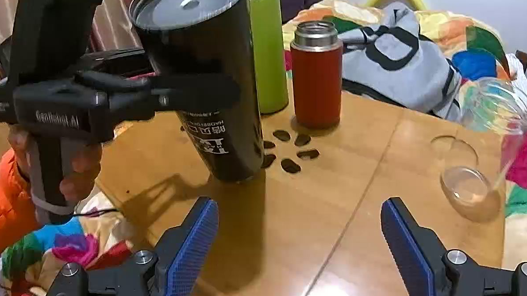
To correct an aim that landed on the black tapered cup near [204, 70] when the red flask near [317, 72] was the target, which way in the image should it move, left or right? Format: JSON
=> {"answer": "right"}
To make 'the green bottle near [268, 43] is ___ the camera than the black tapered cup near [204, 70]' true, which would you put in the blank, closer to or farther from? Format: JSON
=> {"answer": "farther from"}
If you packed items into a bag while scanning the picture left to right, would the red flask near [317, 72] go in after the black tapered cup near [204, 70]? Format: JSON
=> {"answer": "yes"}
